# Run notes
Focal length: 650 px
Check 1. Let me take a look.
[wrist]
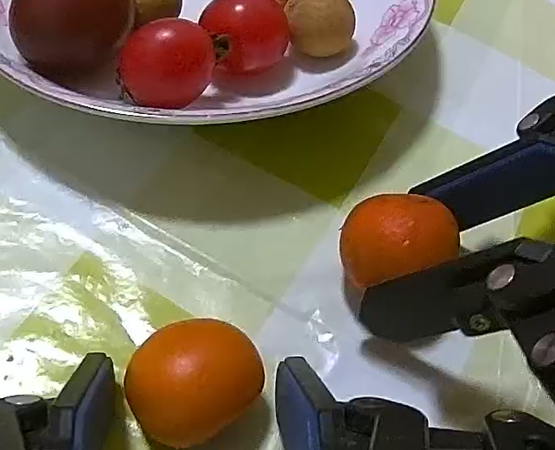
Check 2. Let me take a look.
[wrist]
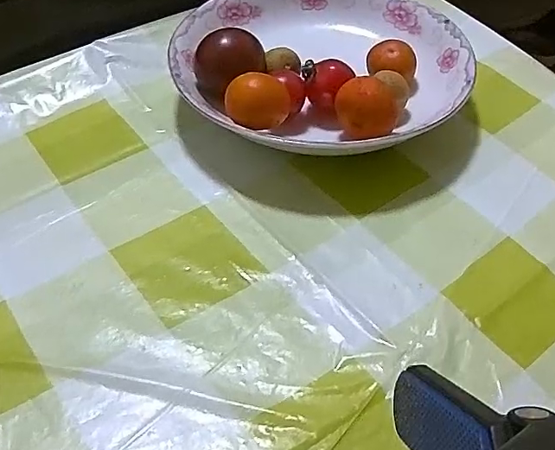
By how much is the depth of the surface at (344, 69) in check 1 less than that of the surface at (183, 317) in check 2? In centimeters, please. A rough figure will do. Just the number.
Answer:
6
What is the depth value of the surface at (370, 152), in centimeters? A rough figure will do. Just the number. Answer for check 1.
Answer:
22
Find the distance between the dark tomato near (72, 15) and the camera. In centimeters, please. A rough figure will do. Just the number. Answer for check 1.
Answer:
18
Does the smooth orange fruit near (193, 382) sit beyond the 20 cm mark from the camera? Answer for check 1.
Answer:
no
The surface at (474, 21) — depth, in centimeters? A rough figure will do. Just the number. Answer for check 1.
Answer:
26
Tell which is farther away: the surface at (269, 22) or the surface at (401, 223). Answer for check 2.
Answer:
surface at (269, 22)
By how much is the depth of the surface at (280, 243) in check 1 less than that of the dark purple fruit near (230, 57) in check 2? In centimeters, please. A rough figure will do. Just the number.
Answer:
15
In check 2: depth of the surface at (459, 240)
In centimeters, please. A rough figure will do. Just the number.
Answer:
31
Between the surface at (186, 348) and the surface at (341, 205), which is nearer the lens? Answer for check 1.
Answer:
surface at (186, 348)
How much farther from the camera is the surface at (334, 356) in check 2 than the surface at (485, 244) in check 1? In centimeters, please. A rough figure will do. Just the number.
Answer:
6
